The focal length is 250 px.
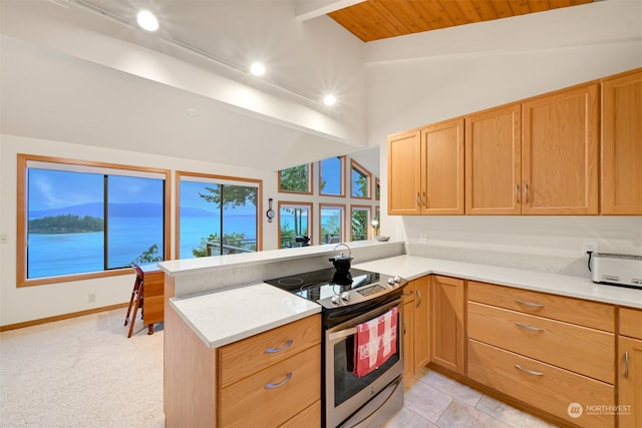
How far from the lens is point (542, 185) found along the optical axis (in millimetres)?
1921

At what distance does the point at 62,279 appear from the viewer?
3.52 metres

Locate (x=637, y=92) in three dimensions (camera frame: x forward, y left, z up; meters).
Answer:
(1.56, -1.98, 0.76)

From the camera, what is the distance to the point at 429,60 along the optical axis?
9.39ft

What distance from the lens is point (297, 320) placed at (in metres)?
1.26

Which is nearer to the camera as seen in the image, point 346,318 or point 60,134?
point 346,318

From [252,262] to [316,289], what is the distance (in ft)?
1.61

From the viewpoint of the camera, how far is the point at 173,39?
1.95 metres

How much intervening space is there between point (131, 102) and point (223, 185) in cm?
234

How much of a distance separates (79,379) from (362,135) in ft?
13.0

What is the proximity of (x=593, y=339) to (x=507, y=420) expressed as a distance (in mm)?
805

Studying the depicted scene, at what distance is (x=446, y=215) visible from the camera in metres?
2.45

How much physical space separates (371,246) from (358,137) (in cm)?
158

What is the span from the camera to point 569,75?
6.71ft

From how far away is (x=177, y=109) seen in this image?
12.0ft

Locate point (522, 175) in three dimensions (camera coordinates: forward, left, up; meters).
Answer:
(2.00, -1.61, 0.31)

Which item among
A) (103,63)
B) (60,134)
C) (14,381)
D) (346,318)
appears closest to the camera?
(346,318)

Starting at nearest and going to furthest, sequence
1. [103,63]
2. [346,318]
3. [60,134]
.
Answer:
1. [346,318]
2. [103,63]
3. [60,134]

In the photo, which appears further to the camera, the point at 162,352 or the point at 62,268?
the point at 62,268

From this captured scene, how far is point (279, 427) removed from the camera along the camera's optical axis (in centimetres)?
117

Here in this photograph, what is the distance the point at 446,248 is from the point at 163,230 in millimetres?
4554

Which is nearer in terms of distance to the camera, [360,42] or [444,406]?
[444,406]

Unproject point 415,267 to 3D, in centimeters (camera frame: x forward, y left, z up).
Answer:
(234, -89, -50)
